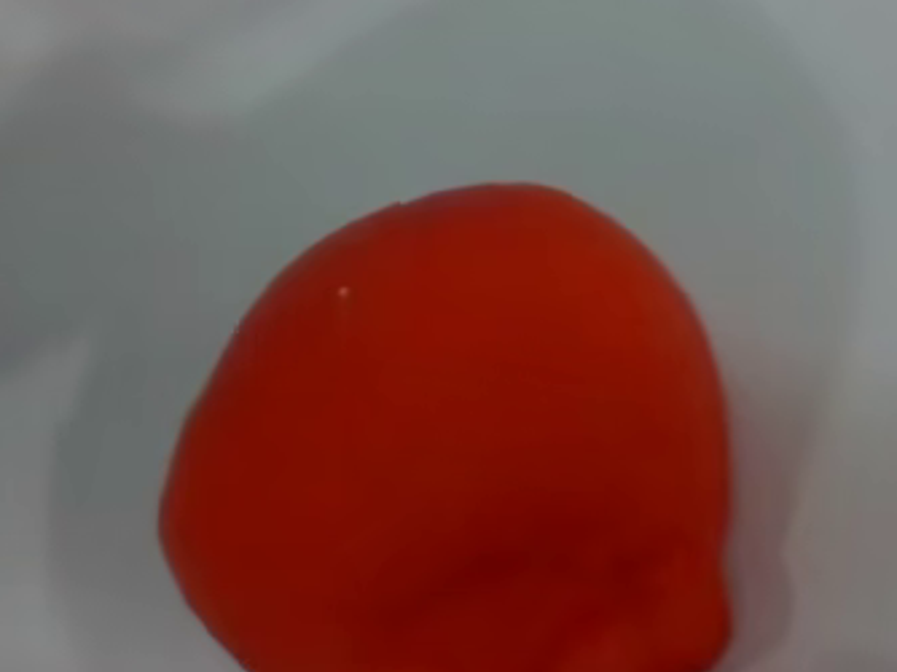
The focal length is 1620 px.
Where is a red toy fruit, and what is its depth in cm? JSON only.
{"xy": [444, 520], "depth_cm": 21.6}
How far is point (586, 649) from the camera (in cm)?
22.3
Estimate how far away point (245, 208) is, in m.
0.33
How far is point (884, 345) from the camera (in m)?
0.26
